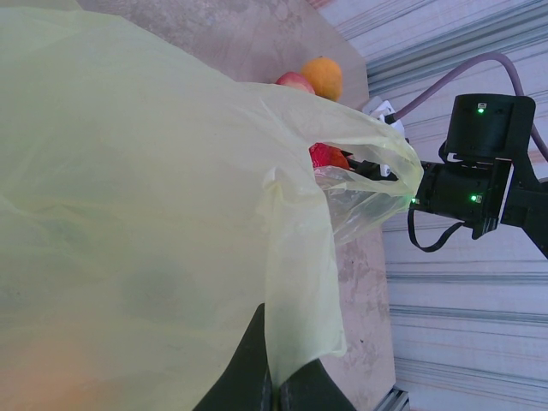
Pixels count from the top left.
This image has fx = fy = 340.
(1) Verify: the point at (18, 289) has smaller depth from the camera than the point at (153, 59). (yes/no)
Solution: yes
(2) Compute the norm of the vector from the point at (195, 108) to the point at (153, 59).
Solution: I get 5.3 cm.
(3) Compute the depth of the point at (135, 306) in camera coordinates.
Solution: It's roughly 25.0 cm from the lens.
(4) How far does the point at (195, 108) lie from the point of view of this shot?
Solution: Somewhere near 30.8 cm.
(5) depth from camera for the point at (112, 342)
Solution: Looks like 23.3 cm.
